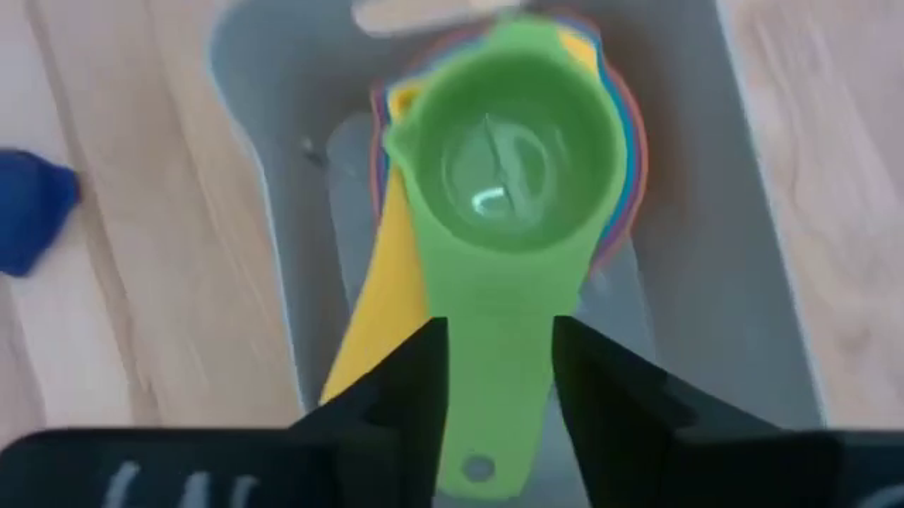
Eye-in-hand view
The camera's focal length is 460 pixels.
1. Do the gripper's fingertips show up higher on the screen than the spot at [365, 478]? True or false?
True
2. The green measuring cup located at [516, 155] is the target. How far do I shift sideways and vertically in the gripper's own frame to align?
Right: 0.005 m; up: 0.039 m
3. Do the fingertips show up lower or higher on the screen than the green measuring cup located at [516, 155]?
Lower
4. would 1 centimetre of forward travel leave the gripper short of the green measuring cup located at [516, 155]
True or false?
True
